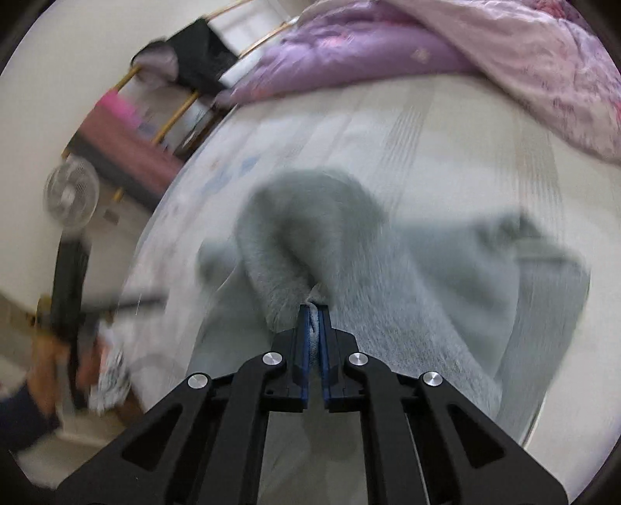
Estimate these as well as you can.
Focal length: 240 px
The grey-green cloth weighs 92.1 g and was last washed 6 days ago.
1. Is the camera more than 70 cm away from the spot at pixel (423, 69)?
no
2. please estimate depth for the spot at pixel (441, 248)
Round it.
22 cm
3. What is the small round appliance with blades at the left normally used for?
Blowing air to cool people
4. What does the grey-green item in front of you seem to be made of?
It seems to be made of soft, fuzzy fabric.
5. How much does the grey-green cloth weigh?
92.1 g
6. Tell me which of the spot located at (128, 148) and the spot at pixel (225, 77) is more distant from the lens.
the spot at pixel (225, 77)
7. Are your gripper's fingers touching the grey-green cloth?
Yes, they are.
